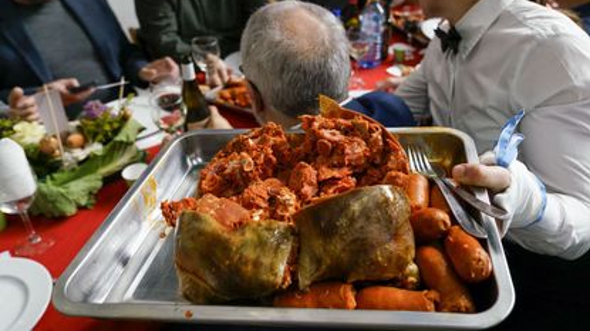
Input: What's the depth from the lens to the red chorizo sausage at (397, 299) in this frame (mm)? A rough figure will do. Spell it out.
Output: seven hundred twenty-eight millimetres
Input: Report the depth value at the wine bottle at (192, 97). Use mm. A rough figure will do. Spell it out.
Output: one thousand five hundred thirty-five millimetres
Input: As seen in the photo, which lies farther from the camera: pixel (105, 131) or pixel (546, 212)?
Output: pixel (105, 131)
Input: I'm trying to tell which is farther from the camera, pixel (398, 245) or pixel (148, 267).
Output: pixel (148, 267)
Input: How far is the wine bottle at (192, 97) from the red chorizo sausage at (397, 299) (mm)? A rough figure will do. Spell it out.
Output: nine hundred eighty-eight millimetres
